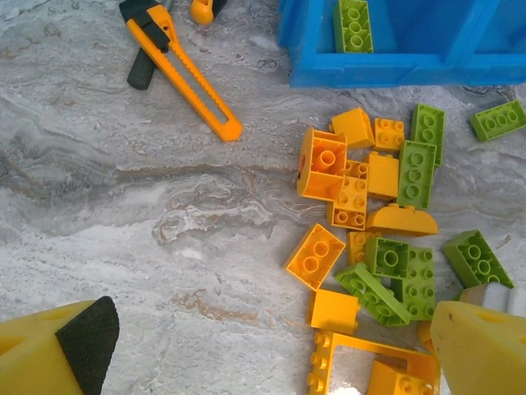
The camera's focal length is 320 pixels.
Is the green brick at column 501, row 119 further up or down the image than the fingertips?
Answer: up
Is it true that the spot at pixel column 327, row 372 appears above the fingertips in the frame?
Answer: no
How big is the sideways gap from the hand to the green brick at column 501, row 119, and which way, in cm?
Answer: right by 25.6
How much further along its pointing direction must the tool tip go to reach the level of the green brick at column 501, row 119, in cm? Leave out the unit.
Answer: 29.2
